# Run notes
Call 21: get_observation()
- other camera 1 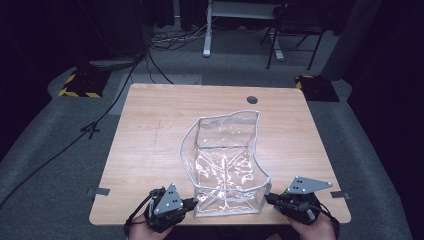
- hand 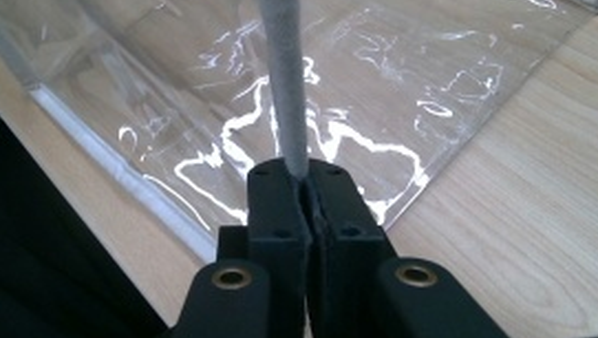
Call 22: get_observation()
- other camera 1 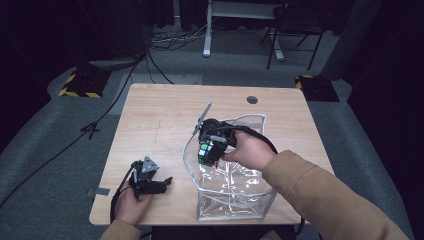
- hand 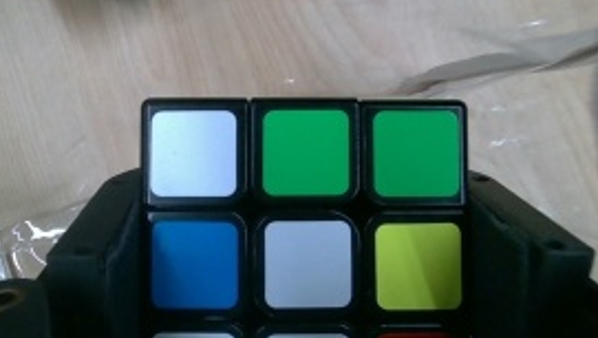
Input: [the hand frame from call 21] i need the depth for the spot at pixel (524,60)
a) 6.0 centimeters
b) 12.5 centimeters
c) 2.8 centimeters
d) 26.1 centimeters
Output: d
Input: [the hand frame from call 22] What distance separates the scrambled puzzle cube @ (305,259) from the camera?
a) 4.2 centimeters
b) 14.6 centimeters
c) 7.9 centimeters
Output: c
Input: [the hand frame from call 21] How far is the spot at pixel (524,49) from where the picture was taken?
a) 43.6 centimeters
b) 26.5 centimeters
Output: b
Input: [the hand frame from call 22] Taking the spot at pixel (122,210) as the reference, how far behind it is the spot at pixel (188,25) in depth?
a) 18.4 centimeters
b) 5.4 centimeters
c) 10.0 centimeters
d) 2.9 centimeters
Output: a
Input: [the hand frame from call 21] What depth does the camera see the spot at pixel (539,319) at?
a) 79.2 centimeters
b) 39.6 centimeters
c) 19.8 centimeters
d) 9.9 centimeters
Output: c
